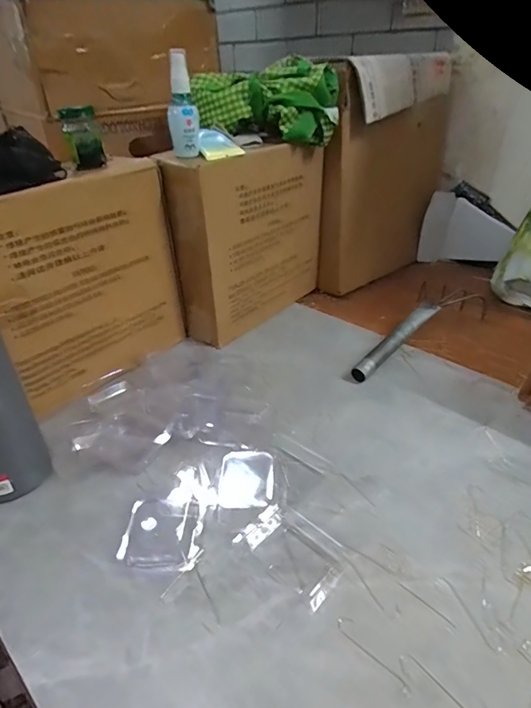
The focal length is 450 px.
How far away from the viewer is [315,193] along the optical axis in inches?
30.50

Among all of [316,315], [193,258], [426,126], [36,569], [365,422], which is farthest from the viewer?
[426,126]

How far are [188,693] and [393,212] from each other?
0.82 m

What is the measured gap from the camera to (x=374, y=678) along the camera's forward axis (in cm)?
33.1

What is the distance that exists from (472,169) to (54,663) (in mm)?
1038

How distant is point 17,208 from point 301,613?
487 mm

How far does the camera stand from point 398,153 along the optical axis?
2.696 ft

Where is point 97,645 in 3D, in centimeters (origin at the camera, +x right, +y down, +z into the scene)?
(-13.4, 23.2, 35.5)

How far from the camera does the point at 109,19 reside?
2.432 ft

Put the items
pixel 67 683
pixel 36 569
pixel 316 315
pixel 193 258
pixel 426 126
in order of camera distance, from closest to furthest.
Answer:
pixel 67 683, pixel 36 569, pixel 193 258, pixel 316 315, pixel 426 126

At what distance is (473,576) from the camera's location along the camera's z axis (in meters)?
0.39

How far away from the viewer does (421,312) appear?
71.0cm

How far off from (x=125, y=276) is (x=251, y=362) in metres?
0.22

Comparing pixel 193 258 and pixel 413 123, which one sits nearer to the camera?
pixel 193 258

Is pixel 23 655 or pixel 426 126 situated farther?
pixel 426 126

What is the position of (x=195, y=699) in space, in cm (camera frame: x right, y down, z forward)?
(-5.0, 24.8, 32.1)

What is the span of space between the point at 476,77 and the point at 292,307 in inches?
22.23

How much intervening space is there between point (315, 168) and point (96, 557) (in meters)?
0.65

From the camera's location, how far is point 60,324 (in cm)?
56.5

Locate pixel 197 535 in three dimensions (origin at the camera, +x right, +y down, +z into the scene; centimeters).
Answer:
(-6.5, 17.2, 42.4)

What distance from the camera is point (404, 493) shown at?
1.530ft

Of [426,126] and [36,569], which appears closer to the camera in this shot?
[36,569]

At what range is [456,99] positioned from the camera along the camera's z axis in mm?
892
